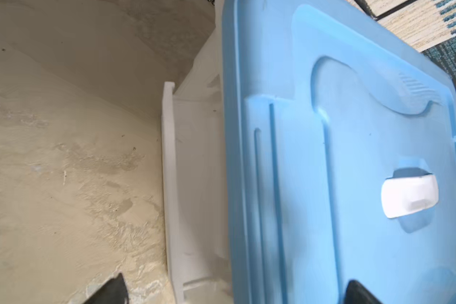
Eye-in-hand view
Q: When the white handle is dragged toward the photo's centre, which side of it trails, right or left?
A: right
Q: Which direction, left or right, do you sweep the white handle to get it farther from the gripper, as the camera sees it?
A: right
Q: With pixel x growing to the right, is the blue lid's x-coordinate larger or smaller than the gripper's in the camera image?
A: larger
